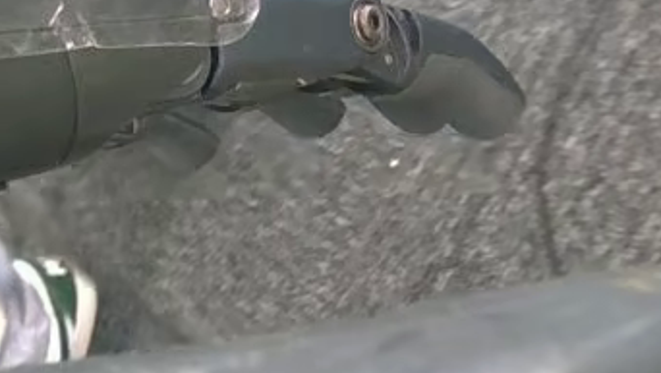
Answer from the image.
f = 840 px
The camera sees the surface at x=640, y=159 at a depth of 253 millimeters.
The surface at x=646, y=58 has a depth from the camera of 258 millimeters.
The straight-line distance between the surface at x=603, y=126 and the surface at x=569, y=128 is 11 millimeters.
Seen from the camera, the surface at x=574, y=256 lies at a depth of 256 millimeters.
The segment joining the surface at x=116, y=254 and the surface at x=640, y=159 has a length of 197 millimeters.
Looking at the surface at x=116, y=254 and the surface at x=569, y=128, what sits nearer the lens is the surface at x=569, y=128.
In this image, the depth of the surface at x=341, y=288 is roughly 287 millimeters.
